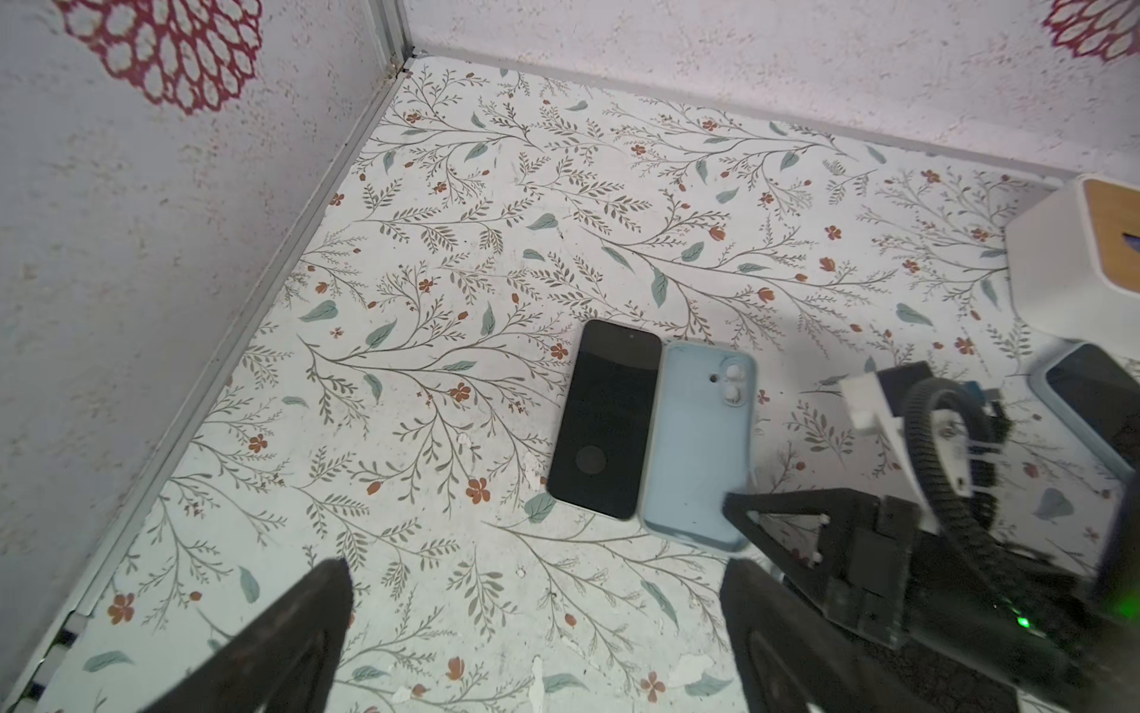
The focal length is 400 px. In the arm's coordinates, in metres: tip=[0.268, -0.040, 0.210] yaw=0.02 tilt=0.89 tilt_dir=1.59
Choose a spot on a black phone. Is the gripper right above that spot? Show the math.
Black phone: pixel (604, 419)
Going straight down, the gripper lands at: (543, 556)
Gap right in the image ≈ 0.049 m
Gap up in the image ≈ 0.092 m
Image right, in the arm's axes = (cos(yaw), sin(yaw)) = (cos(0.02), sin(0.02)) = (1.000, 0.020)
Image up, in the arm's axes = (-sin(yaw), cos(yaw)) = (-0.020, 1.000)
Move = gap right × image right + gap up × image up = 0.049 × (1.000, 0.020) + 0.092 × (-0.020, 1.000) = (0.047, 0.093) m
Goal = tip + move = (0.268, -0.040) + (0.047, 0.093) = (0.315, 0.053) m
Distance to move = √(0.047² + 0.093²) = 0.104 m
Lined up (within 0.02 m)? 0.104 ≥ 0.02, so no
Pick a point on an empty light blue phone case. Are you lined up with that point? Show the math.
Empty light blue phone case: pixel (697, 444)
Going straight down, the gripper lands at: (543, 556)
Gap right in the image ≈ 0.121 m
Gap up in the image ≈ 0.074 m
Image right, in the arm's axes = (cos(yaw), sin(yaw)) = (cos(0.02), sin(0.02)) = (1.000, 0.020)
Image up, in the arm's axes = (-sin(yaw), cos(yaw)) = (-0.020, 1.000)
Move = gap right × image right + gap up × image up = 0.121 × (1.000, 0.020) + 0.074 × (-0.020, 1.000) = (0.120, 0.076) m
Goal = tip + move = (0.268, -0.040) + (0.120, 0.076) = (0.388, 0.036) m
Distance to move = √(0.120² + 0.076²) = 0.142 m
Lined up (within 0.02 m)? 0.142 ≥ 0.02, so no
